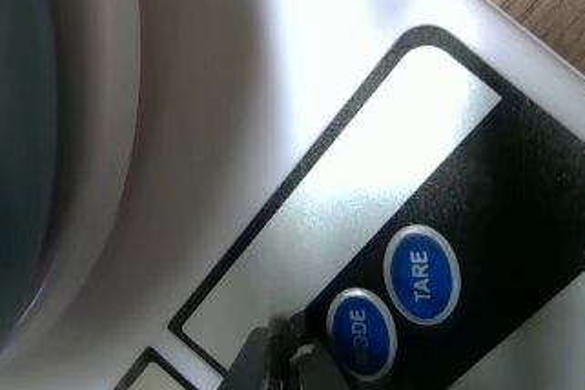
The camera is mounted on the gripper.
Report the depth value at the blue MODE button.
A) 2 inches
B) 4 inches
-> B)
